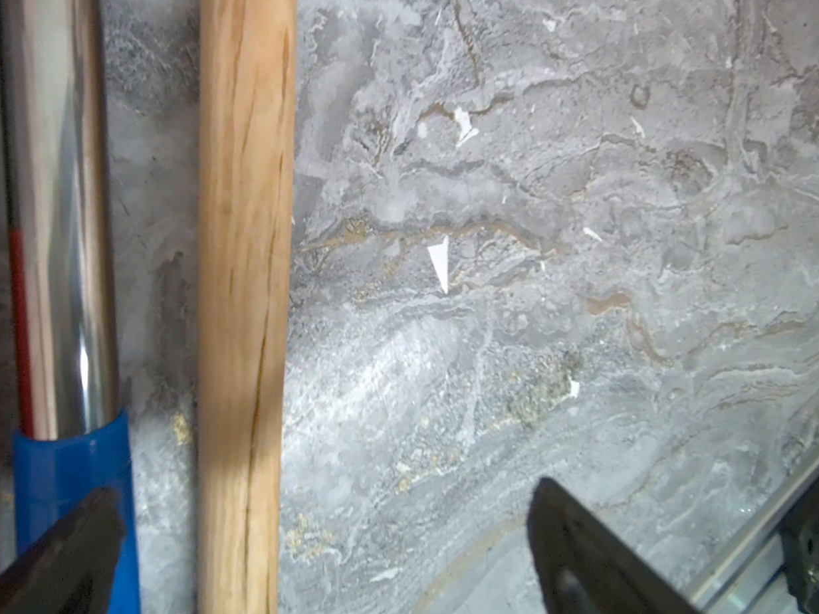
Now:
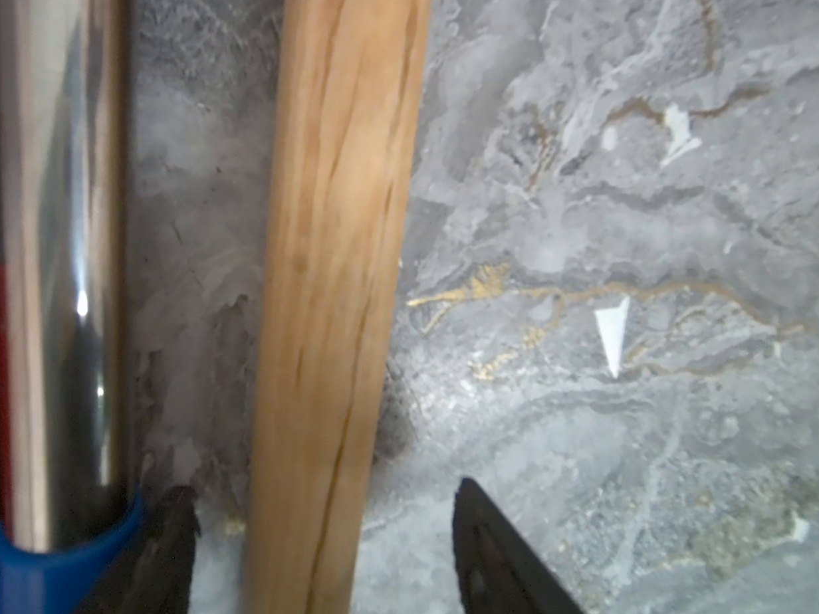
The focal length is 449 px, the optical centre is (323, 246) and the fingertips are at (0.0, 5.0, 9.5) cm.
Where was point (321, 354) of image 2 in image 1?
[245, 271]
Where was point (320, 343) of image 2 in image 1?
[244, 263]
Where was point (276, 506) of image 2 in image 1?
[221, 390]
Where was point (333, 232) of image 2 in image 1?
[247, 186]
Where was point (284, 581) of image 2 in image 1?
[232, 445]
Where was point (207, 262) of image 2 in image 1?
[149, 228]
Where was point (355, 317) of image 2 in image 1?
[266, 244]
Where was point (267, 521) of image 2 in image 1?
[215, 404]
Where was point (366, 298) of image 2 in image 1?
[272, 230]
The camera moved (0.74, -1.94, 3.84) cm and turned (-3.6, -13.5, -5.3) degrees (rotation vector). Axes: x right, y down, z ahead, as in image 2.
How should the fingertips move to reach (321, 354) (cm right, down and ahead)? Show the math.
Match in image 1: (245, 271)
Lens distortion: small
With the camera's turn undone = (245, 271) rotated by (3.6, 13.5, 5.3) degrees = (351, 240)
Shift in y = 240 - 354 = -114 px
Pixels from centre = 240 - 246 = -6 px
Depth = (focal length * move down - pixels from centre * move ahead) / shift = (449 * (-1.94) - (-6) * 3.84) / (-114) = (-871.06 - (-23.04)) / (-114) = -848.02 / (-114) = 7.4 cm
Right of the camera = (x - centre x) * depth / focal length = (321 - 323) * 7.4 / 449 = 0.0 cm
Down from the camera = (y - centre y) * depth / focal length = (354 - 246) * 7.4 / 449 = 1.8 cm
Offset = (right, down, depth) - fingertips = (0.0, 1.8, 7.4) - (0.0, 5.0, 9.5) = (0.0, -3.2, -2.1) cm
Between the fingers? no
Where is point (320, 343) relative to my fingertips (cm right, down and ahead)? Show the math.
Match in image 1: (244, 263)
Lens distortion: small
With the camera's turn undone = (244, 263) rotated by (3.6, 13.5, 5.3) degrees = (351, 232)
Shift in y = 232 - 343 = -111 px
Pixels from centre = 232 - 246 = -14 px
Depth = (focal length * move down - pixels from centre * move ahead) / shift = (449 * (-1.94) - (-14) * 3.84) / (-111) = (-871.06 - (-53.76)) / (-111) = -817.3 / (-111) = 7.4 cm
Right of the camera = (x - centre x) * depth / focal length = (320 - 323) * 7.4 / 449 = 0.0 cm
Down from the camera = (y - centre y) * depth / focal length = (343 - 246) * 7.4 / 449 = 1.6 cm
Offset = (right, down, depth) - fingertips = (0.0, 1.6, 7.4) - (0.0, 5.0, 9.5) = (0.0, -3.4, -2.1) cm
Between the fingers? no
